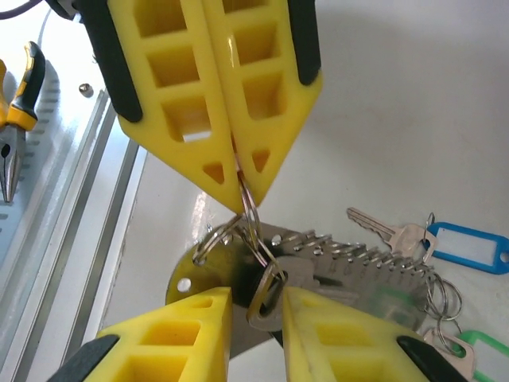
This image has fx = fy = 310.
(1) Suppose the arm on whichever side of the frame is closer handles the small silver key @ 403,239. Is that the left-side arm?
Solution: no
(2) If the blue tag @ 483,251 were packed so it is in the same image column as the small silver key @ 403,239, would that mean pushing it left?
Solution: yes
